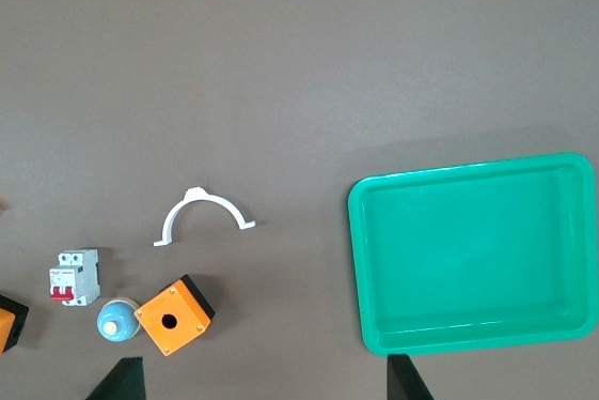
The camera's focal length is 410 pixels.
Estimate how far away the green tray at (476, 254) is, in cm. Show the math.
Actual size ≈ 32.9 cm
Opposite edges: (355, 269), (595, 243)
Size in the image = √((595 − 355)² + (269 − 243)²) = 241 px
Distance from the camera = focal length × actual size ÷ size in the image = 410 × 32.9 ÷ 241 = 56.0 cm
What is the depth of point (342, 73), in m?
0.577
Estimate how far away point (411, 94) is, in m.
0.576
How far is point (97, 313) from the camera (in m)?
0.642
